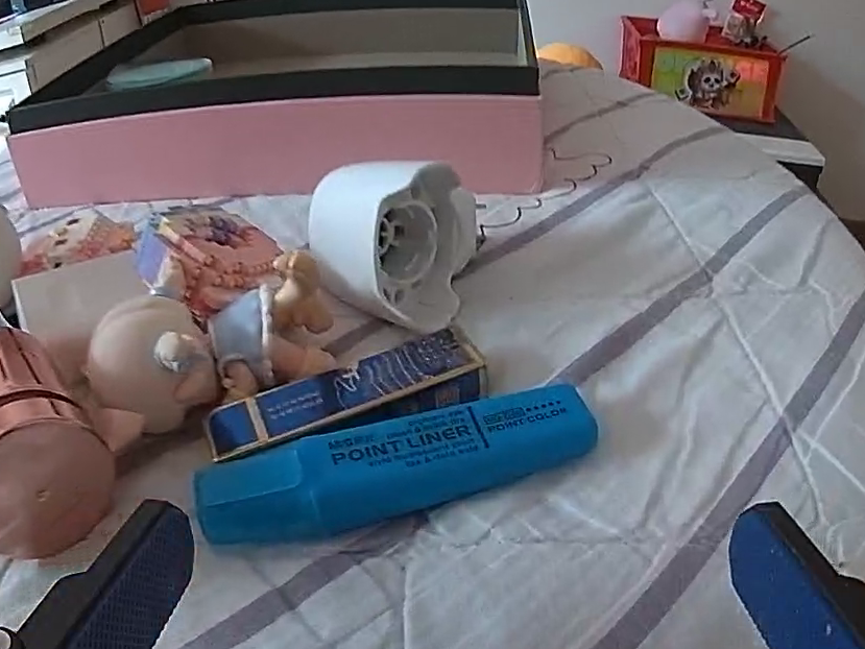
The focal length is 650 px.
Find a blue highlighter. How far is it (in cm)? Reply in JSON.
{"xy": [320, 485], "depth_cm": 14.4}
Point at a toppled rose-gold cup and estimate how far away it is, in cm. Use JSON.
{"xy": [30, 466], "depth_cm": 12.8}
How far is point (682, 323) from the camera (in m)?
0.208
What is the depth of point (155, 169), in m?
0.287
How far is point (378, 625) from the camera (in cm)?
12.9
